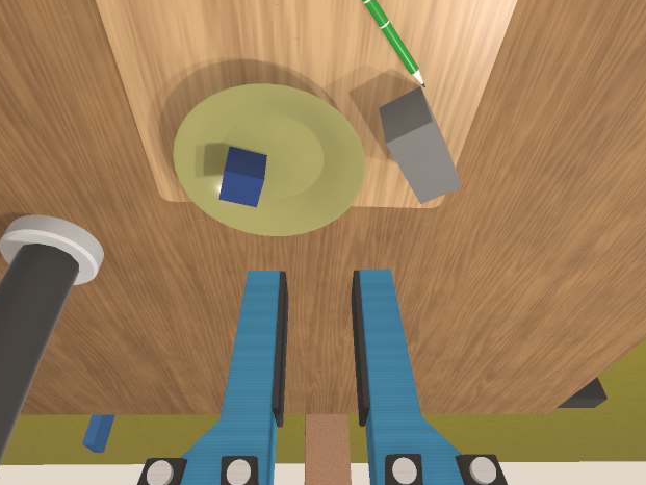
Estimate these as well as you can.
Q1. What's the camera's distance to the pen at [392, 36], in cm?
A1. About 27.1 cm.

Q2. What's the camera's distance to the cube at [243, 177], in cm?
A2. About 32.0 cm.

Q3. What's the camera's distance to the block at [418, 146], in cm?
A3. About 29.0 cm.

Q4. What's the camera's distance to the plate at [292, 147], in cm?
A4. About 33.9 cm.

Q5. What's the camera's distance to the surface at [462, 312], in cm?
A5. About 54.9 cm.

